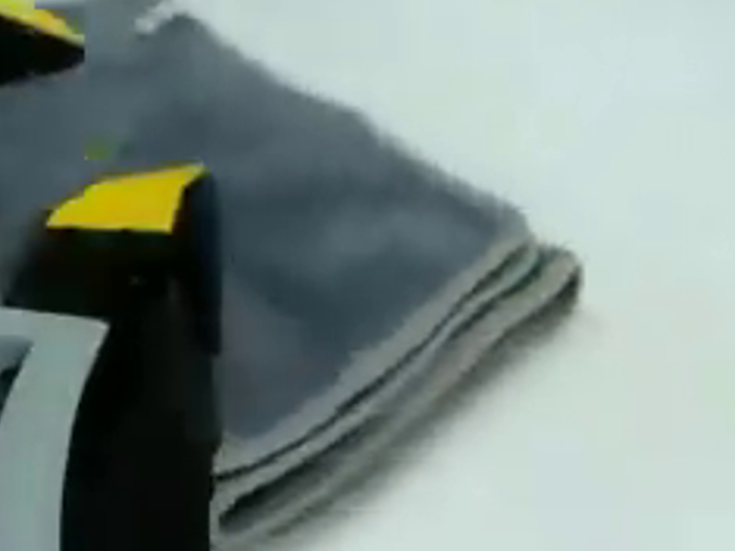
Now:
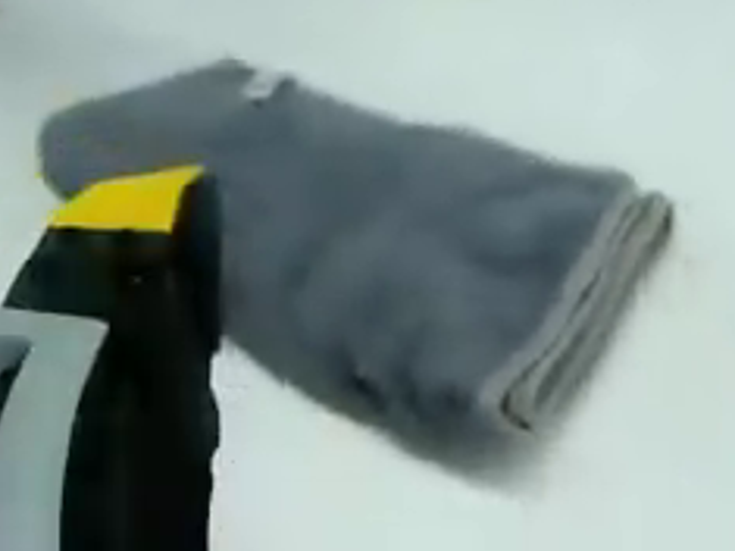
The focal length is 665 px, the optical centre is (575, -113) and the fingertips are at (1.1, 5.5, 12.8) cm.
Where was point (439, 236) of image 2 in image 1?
[284, 227]
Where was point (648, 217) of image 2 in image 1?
[541, 278]
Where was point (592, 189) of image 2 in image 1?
[468, 221]
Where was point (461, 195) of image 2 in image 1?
[317, 186]
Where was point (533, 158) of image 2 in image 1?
[412, 162]
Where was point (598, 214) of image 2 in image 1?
[462, 261]
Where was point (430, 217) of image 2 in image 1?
[278, 202]
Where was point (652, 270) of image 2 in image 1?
[548, 329]
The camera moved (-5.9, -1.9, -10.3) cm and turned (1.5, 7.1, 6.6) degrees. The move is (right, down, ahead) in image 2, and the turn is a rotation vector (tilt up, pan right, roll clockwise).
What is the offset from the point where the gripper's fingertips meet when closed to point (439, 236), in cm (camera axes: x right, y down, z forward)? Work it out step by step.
Same point in image 1: (284, 227)
Lens distortion: too large to triangulate
Estimated depth ≈ 26.1 cm
Right of the camera ≈ -6.0 cm
Down from the camera ≈ 15.5 cm
From the fingertips = (right, down, depth) − fingertips = (-6.0, 15.5, 26.1) − (1.1, 5.5, 12.8) = (-7.1, 10.0, 13.3) cm
Is that point where the fingertips would close? no
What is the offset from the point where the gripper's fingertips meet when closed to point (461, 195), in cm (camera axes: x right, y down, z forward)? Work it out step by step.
Same point in image 1: (317, 186)
Lens distortion: too large to triangulate
Estimated depth ≈ 29.5 cm
Right of the camera ≈ -5.6 cm
Down from the camera ≈ 15.0 cm
From the fingertips = (right, down, depth) − fingertips = (-5.6, 15.0, 29.5) − (1.1, 5.5, 12.8) = (-6.7, 9.5, 16.7) cm
Is that point where the fingertips would close? no
